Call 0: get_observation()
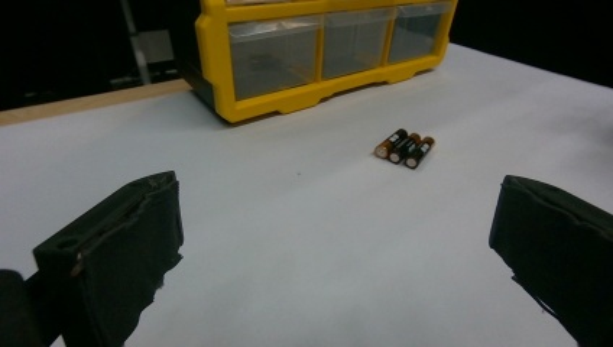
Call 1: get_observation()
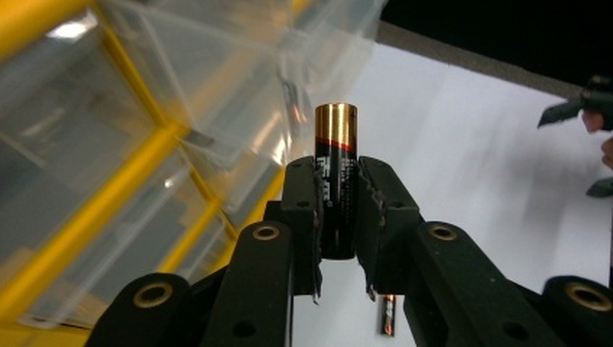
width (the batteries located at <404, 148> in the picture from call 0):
4 cm
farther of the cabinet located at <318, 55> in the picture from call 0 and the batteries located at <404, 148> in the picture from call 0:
the cabinet
